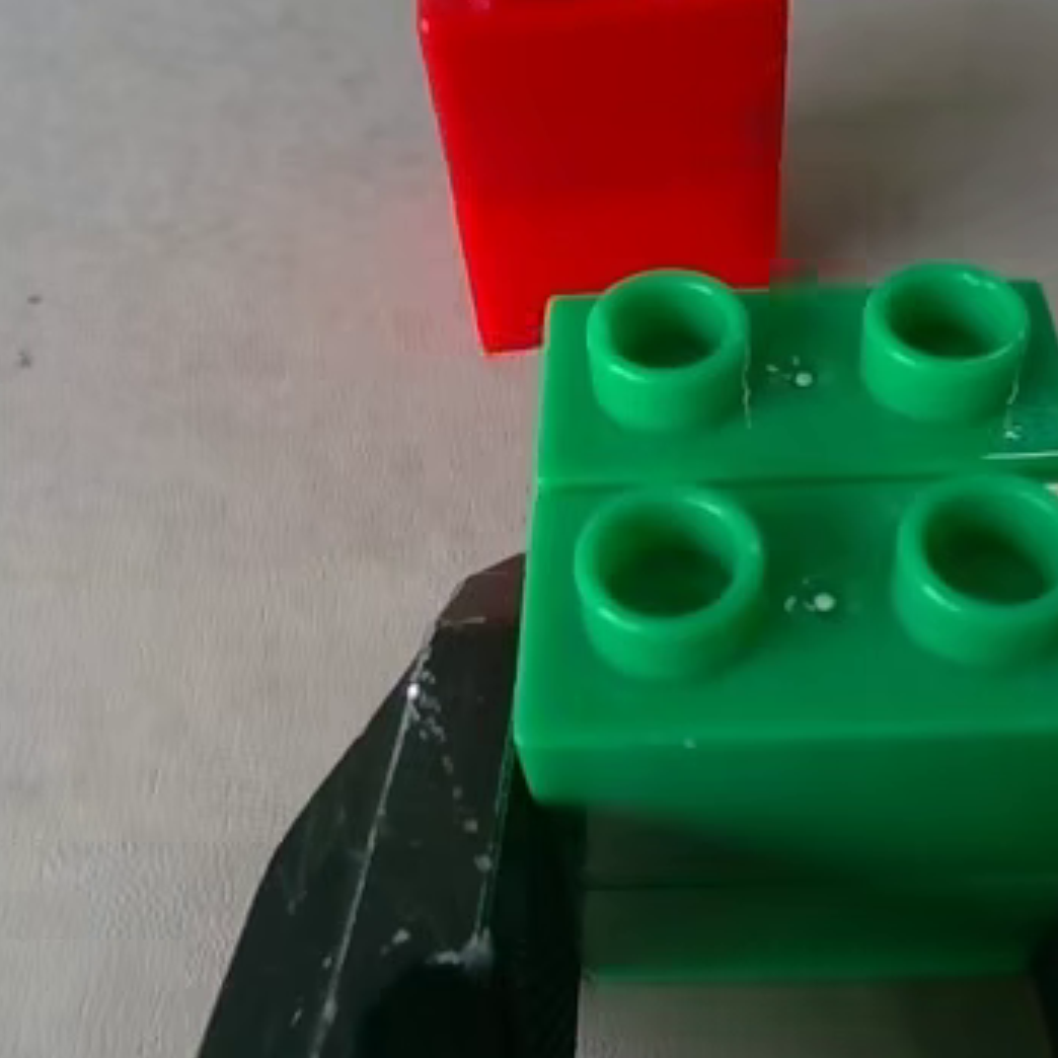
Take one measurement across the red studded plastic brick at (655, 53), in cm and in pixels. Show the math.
True size ~ 3.4 cm
Edge pixels: (432, 98), (787, 27)
Apparent size = sqrt((787 - 432)**2 + (98 - 27)**2) = 362 px
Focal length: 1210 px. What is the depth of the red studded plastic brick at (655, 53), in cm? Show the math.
Depth = focal length * true size / apparent size = 1210 * 3.4 / 362 = 11.4 cm
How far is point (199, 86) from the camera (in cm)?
16.9
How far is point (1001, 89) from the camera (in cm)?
16.1
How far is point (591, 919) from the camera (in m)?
0.079
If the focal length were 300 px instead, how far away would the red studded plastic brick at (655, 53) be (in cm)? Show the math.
Depth = focal length * true size / apparent size = 300 * 3.4 / 362 = 2.8 cm
